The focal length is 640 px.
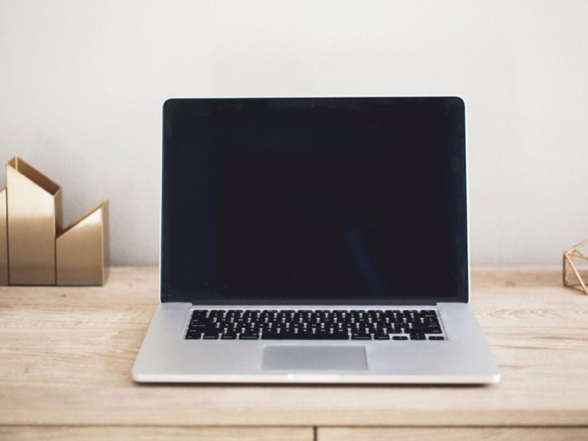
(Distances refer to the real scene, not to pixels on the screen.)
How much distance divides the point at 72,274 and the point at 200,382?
0.45 m

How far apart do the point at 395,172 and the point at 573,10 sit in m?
0.48

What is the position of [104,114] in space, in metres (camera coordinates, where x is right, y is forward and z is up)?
(-0.36, 1.23, 0.20)

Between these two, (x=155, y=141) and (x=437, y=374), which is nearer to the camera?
(x=437, y=374)

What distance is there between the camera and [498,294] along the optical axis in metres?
1.10

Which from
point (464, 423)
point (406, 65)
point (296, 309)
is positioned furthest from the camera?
point (406, 65)

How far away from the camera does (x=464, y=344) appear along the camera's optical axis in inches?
34.7

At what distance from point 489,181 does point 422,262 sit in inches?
11.9

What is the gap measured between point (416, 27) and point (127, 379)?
79 cm

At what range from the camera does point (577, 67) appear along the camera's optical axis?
1.18 m

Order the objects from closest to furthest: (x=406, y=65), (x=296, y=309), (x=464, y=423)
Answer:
(x=464, y=423), (x=296, y=309), (x=406, y=65)

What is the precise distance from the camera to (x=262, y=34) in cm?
119

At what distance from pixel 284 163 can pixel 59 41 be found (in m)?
0.51

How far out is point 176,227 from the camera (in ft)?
3.41

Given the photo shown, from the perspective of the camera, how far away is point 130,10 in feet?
3.88

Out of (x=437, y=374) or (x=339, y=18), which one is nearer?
(x=437, y=374)

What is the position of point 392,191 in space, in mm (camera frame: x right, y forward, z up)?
(158, 1023, 47)

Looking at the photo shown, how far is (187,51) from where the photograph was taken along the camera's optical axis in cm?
120

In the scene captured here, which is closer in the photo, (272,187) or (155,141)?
(272,187)

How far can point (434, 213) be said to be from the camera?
1.03m

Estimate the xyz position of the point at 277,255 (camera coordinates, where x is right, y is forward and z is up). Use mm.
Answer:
(-27, 1038, -56)

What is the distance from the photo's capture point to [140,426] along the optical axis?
76 centimetres

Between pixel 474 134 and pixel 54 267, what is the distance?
2.65ft
